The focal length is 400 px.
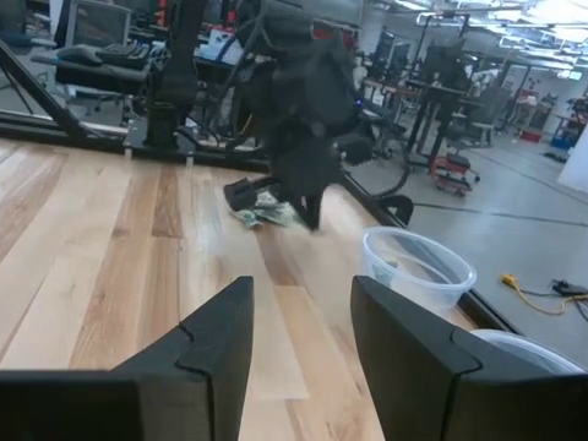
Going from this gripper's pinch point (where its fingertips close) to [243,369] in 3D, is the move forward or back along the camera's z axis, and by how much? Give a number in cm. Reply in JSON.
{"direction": "back", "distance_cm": 2.3}

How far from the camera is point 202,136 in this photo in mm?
731

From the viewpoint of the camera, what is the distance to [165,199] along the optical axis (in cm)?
55.2

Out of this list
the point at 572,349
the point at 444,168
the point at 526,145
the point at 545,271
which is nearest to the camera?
the point at 572,349

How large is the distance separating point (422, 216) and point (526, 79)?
8.188 feet

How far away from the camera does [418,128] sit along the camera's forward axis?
459.8cm

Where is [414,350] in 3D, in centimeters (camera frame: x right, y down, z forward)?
(2.1, 2.3, 7.0)

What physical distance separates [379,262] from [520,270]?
2.932 m

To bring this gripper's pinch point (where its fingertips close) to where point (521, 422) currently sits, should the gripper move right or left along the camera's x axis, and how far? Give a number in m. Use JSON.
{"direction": "right", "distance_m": 0.023}

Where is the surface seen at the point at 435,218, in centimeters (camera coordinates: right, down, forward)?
(117.3, -1.5, 340.6)

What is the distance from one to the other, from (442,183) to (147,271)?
4339mm

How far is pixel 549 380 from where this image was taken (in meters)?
0.042

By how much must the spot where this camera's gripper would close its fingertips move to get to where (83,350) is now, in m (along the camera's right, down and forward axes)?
(-0.158, 0.078, 0.173)

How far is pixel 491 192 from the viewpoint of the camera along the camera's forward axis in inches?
172.82

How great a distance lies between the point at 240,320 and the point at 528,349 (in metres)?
0.270

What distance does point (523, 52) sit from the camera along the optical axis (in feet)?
14.848

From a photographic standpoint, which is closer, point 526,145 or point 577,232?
point 577,232

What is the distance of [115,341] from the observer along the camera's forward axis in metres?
0.299

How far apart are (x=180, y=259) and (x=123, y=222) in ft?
0.329

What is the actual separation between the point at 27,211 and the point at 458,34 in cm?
490.0

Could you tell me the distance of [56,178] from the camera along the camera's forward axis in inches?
20.79

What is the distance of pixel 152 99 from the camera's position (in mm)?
649

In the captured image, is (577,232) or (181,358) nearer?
(181,358)

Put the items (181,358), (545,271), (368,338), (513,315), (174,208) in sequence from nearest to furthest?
(181,358) < (368,338) < (174,208) < (513,315) < (545,271)

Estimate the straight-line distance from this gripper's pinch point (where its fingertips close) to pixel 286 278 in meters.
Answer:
0.336

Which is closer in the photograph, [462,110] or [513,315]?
[513,315]

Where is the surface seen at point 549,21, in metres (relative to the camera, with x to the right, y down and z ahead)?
(2.729, -2.136, 4.442)
